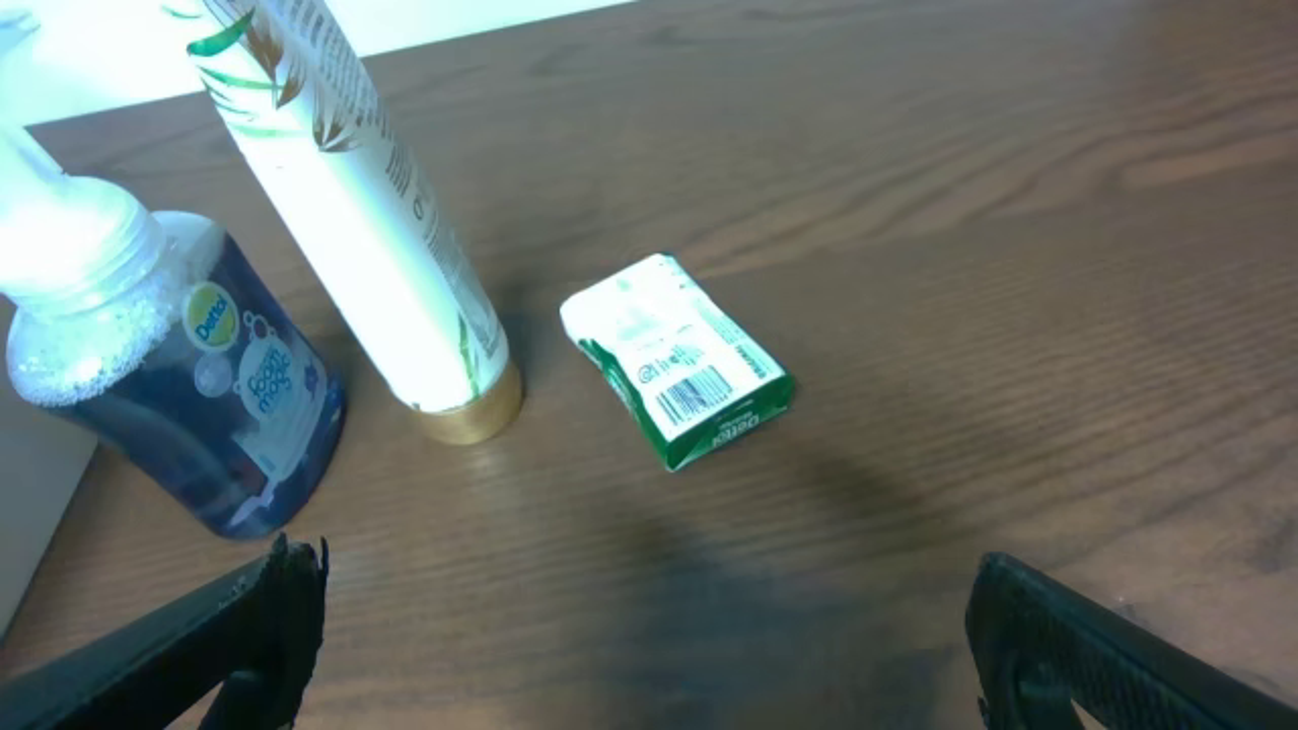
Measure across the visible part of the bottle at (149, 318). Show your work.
Actual size ≈ 7.5 cm
Opposite edges: (77, 421), (215, 225)
Apparent size = √((215 - 77)² + (421 - 225)²) = 240 px
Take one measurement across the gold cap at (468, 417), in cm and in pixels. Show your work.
Actual size ≈ 4.1 cm
Opposite edges: (432, 438), (522, 387)
Apparent size = √((522 - 432)² + (438 - 387)²) = 103 px
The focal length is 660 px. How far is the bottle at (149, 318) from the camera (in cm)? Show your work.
Depth = focal length · actual size / apparent size = 660 · 7.5 / 240 = 20.6 cm
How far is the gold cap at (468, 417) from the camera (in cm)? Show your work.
Depth = focal length · actual size / apparent size = 660 · 4.1 / 103 = 26.3 cm
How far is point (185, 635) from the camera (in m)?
0.070
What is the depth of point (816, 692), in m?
0.192
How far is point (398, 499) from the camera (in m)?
0.256
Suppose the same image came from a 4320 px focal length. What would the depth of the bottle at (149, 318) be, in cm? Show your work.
Depth = focal length · actual size / apparent size = 4320 · 7.5 / 240 = 135.0 cm
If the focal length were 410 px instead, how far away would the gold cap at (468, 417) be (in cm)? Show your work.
Depth = focal length · actual size / apparent size = 410 · 4.1 / 103 = 16.3 cm
